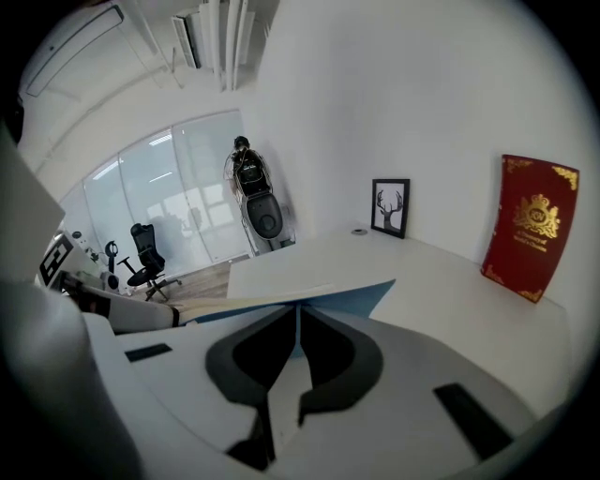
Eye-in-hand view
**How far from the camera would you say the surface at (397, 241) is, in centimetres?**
It's about 42.8 cm away.

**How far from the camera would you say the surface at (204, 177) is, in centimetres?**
It's about 181.7 cm away.

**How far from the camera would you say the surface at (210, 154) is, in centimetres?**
It's about 175.5 cm away.

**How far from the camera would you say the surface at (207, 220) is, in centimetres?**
It's about 199.3 cm away.

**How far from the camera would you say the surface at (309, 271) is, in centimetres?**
It's about 37.9 cm away.

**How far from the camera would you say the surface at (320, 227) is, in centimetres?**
It's about 108.6 cm away.

